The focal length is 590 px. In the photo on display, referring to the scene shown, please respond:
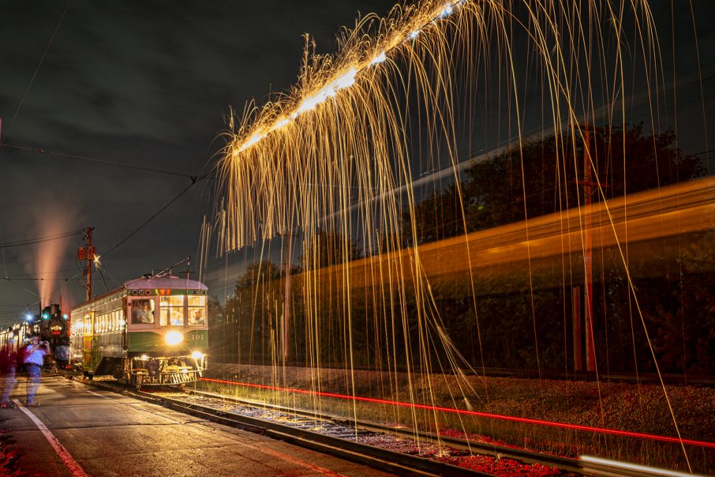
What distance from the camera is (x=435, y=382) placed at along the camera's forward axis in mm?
20284

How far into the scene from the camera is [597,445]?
1032cm

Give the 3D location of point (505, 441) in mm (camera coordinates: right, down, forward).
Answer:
(2704, 3705, 10673)

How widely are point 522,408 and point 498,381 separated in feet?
7.45

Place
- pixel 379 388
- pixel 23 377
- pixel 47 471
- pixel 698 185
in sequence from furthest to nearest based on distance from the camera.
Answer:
pixel 23 377 → pixel 379 388 → pixel 698 185 → pixel 47 471

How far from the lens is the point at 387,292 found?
1117 inches

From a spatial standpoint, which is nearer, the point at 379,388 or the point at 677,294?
the point at 677,294

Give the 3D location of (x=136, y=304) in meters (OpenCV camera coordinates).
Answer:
(-8.21, 2.45, 21.74)

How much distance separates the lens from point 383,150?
12208mm

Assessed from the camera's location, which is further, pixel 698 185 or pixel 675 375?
pixel 675 375

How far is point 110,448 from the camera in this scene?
924 centimetres

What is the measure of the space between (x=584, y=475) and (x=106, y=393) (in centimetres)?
1710

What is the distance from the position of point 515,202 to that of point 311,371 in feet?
36.6

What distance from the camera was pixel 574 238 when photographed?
18.2 meters

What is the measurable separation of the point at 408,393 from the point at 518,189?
9.45 m

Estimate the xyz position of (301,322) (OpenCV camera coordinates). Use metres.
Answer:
(-3.47, 5.24, 36.50)

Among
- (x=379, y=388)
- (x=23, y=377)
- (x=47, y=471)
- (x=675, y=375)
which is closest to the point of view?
(x=47, y=471)

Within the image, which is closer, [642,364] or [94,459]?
[94,459]

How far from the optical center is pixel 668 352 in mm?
16795

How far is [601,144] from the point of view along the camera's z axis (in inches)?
790

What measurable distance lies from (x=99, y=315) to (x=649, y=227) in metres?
23.4

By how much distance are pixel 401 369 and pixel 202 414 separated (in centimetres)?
1109

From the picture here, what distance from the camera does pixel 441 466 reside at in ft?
24.1
